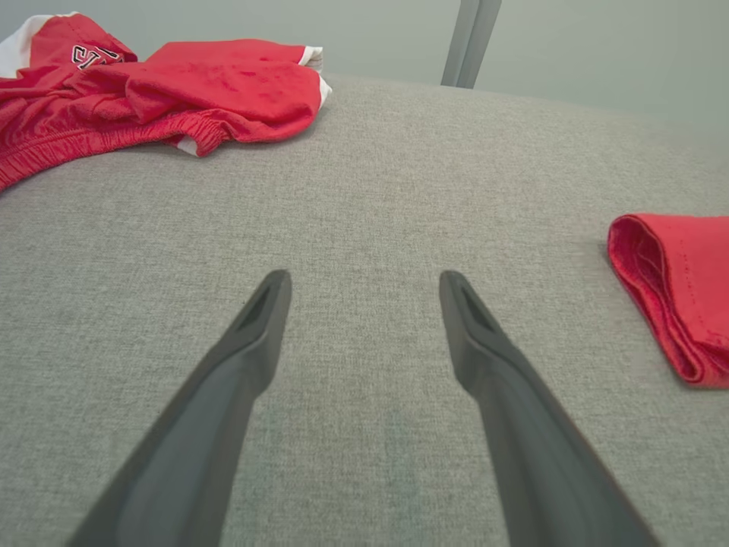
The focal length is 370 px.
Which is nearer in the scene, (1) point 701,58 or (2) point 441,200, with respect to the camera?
(2) point 441,200

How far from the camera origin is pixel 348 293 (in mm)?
183

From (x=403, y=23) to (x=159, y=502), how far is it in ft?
2.42

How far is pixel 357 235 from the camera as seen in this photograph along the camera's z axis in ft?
0.68

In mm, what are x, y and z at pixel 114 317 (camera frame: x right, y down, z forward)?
(-112, 20, 161)

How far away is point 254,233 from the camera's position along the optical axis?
20.0 cm

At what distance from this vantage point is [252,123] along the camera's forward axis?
243 millimetres

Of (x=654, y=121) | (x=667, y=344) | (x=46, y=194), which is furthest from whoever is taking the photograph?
(x=654, y=121)

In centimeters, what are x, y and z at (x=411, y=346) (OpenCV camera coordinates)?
(2.1, 3.3, 17.1)

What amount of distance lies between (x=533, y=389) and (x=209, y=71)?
0.29 meters

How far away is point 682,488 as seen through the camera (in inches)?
5.98

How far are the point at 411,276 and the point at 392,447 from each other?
0.08 m

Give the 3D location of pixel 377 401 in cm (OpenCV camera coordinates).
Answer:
(0.5, 5.3, 15.5)

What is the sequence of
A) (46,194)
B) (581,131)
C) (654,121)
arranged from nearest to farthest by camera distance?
1. (46,194)
2. (581,131)
3. (654,121)

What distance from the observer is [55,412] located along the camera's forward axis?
13.6 centimetres

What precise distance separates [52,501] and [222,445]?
0.11 m

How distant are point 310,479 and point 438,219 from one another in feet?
0.51

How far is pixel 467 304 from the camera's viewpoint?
0.09m

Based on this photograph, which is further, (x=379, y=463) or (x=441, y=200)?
(x=441, y=200)

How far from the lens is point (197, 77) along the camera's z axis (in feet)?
0.84

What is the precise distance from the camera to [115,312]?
16.3 centimetres

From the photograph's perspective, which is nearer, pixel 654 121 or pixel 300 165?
pixel 300 165

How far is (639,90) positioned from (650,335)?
784 mm
